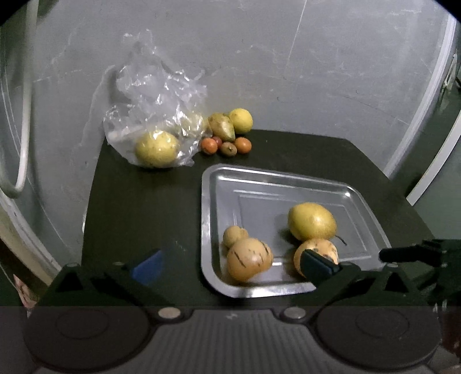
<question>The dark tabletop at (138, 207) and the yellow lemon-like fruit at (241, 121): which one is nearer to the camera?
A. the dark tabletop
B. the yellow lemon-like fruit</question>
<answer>A. the dark tabletop</answer>
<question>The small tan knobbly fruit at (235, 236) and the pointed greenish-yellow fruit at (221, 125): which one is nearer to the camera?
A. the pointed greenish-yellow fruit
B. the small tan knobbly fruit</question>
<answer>B. the small tan knobbly fruit</answer>
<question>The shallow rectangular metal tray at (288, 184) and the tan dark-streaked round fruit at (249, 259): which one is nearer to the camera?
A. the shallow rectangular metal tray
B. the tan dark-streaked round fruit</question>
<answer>B. the tan dark-streaked round fruit</answer>
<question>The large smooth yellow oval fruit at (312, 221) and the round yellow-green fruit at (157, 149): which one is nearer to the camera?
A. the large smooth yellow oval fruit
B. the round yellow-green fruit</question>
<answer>A. the large smooth yellow oval fruit</answer>
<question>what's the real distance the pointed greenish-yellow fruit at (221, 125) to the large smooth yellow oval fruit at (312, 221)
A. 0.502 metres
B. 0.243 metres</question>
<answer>B. 0.243 metres</answer>
